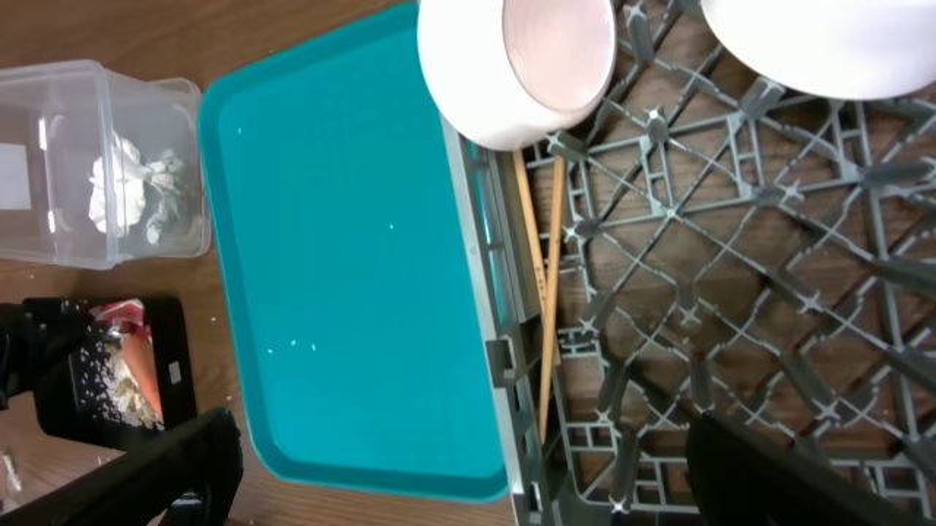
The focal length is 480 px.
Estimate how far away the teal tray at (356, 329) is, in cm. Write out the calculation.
Real size: about 41.5 cm
Opposite edges: (305, 44), (385, 492)
Apparent size = sqrt((385 - 305)^2 + (492 - 44)^2) = 455 px
Distance = focal length * real size / apparent size = 480 * 41.5 / 455 = 43.8 cm
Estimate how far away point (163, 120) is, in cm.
45.5
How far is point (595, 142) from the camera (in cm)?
33.0
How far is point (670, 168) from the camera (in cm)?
31.4
